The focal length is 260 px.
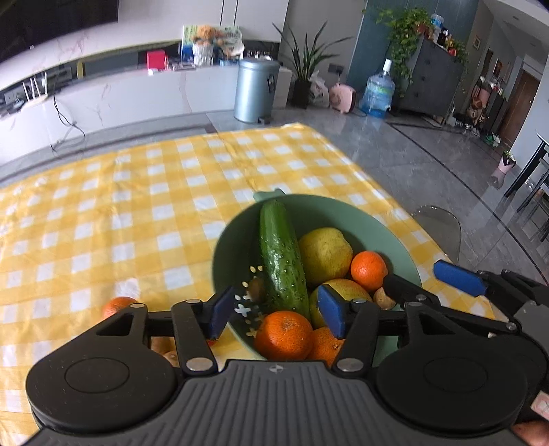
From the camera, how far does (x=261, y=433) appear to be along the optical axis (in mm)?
38

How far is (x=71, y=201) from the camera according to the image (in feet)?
1.049

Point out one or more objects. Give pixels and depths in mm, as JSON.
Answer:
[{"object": "yellow checked tablecloth", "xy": [137, 206], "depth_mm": 338}, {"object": "small brown fruit", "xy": [256, 288], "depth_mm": 267}, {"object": "green bowl", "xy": [343, 206], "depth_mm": 284}, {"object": "cucumber", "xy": [281, 254], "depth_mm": 230}]

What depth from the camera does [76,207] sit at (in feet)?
1.033

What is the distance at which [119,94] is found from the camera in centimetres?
118.3

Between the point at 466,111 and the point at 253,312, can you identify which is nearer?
the point at 253,312

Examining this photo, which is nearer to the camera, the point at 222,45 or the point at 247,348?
the point at 247,348

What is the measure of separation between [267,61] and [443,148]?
186.6cm

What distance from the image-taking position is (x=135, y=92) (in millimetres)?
1231

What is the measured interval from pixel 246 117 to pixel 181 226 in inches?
54.46

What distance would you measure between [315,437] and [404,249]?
0.248 meters

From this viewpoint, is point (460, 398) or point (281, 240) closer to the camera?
point (460, 398)

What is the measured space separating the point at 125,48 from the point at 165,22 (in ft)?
1.076

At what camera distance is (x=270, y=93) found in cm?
143.7

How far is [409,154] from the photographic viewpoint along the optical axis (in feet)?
5.550

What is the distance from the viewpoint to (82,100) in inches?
41.89

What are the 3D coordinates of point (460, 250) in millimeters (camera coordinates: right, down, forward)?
(924, 108, 1033)

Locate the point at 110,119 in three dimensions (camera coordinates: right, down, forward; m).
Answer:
(-1.036, -0.691, 1.256)
